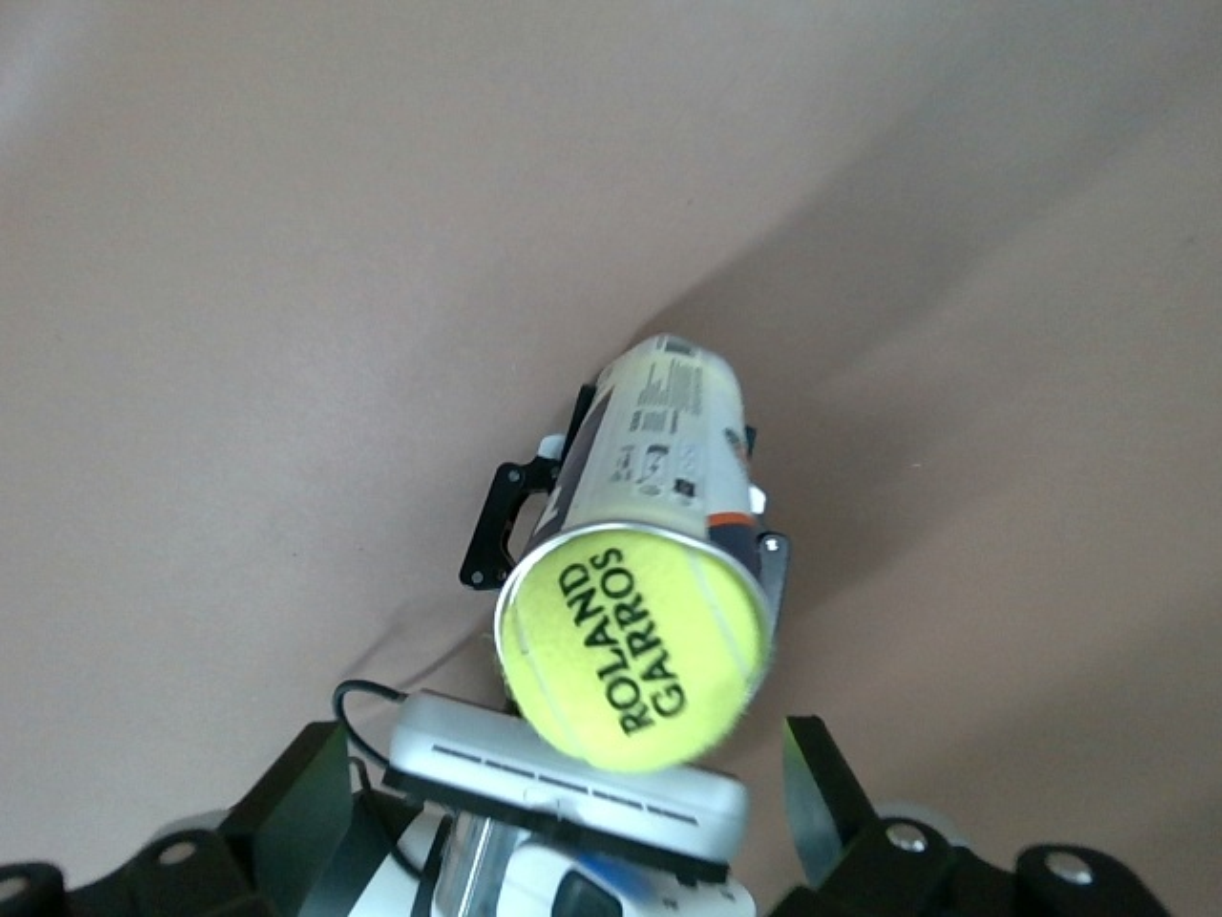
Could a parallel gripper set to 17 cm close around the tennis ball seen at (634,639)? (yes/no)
yes
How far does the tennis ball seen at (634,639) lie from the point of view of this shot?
7.5 in
